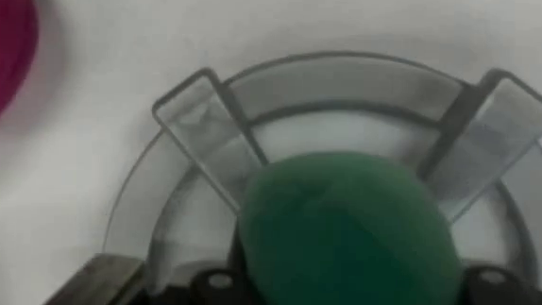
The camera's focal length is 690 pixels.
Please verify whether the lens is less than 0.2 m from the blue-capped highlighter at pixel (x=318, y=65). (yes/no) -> No blue-capped highlighter in view, so I can't say.
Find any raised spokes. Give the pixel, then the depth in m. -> (x=485, y=144), 0.170 m
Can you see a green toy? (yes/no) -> Yes.
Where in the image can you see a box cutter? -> I don't see a box cutter.
